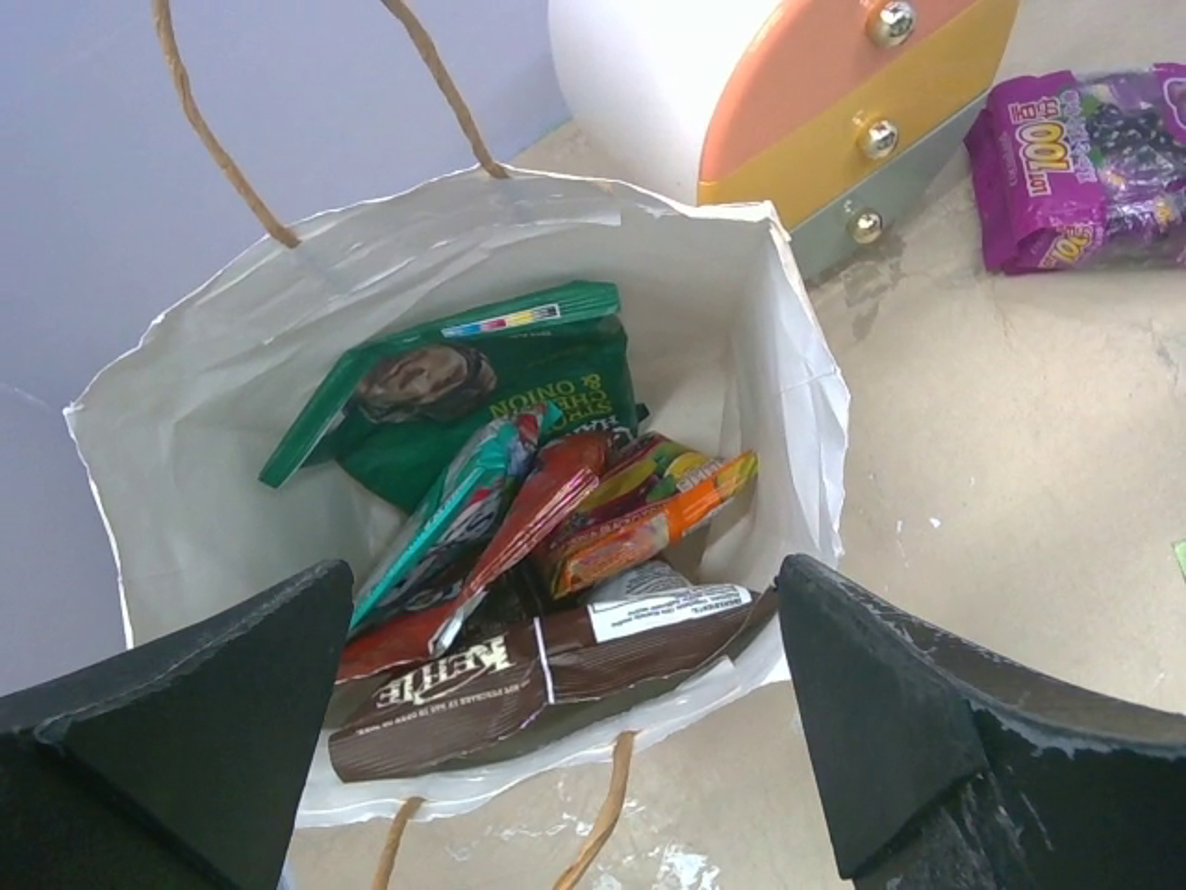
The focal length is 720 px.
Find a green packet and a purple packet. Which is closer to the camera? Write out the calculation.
Green packet: at (410, 394), depth ~ 39.1 cm
Purple packet: at (1077, 158), depth ~ 46.6 cm
Depths: 39.1 < 46.6
Answer: green packet
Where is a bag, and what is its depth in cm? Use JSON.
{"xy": [178, 425], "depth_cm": 28.9}
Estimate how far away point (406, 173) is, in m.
0.629
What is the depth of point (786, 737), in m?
0.439
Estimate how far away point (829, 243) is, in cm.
49.3
